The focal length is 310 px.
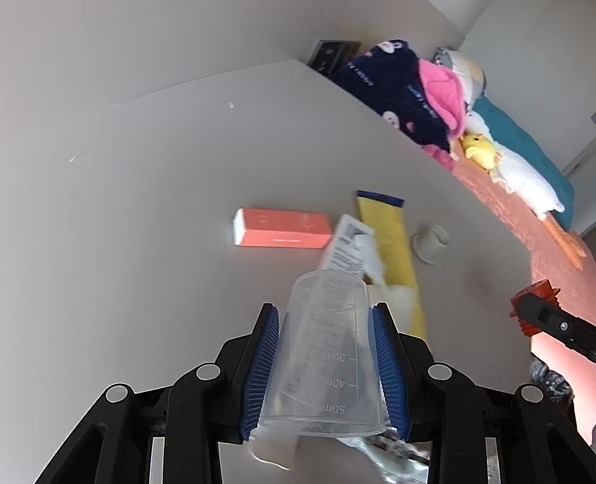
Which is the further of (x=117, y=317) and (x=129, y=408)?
(x=117, y=317)

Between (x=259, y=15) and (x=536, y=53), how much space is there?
2.813 m

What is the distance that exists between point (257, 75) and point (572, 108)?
2.998m

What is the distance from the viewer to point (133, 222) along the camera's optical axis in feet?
0.598

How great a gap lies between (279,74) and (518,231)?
1.218m

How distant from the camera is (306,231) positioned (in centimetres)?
21.0

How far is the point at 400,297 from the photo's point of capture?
7.28 inches

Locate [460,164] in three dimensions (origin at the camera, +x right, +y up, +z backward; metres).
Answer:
(0.695, 0.340, -1.181)

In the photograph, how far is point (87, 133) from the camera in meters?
0.203

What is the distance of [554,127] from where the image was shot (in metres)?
1.958

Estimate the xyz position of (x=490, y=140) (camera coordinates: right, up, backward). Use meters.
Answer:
(0.928, 0.504, -1.249)

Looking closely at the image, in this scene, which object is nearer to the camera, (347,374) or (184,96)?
(347,374)

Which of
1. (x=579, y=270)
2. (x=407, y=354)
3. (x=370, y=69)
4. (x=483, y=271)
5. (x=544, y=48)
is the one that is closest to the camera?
(x=407, y=354)

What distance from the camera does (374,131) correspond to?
15.09 inches

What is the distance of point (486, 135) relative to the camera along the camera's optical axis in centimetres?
134.0

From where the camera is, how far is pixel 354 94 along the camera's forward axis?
0.525 m

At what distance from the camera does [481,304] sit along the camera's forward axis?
271 mm

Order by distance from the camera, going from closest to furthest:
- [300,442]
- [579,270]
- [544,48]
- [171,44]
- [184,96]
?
[300,442]
[171,44]
[184,96]
[579,270]
[544,48]

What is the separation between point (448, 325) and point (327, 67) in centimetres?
50.6

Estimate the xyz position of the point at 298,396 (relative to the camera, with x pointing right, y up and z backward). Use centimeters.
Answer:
(-0.1, -4.7, -8.7)

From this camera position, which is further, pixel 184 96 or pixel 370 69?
pixel 370 69

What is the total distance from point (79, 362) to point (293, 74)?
42.0 centimetres

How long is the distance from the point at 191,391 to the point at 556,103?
314.9 cm
